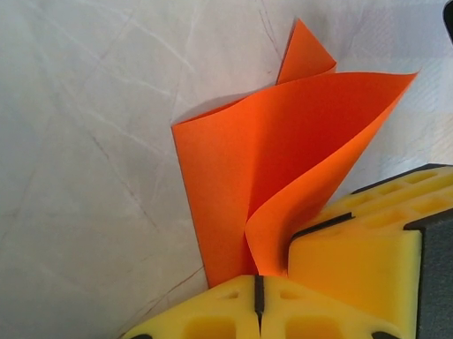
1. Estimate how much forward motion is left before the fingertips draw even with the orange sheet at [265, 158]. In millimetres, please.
15
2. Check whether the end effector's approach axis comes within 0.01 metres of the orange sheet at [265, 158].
no
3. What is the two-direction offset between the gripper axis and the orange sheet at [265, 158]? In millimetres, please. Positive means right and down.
(1, -34)
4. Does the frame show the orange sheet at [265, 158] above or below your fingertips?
above
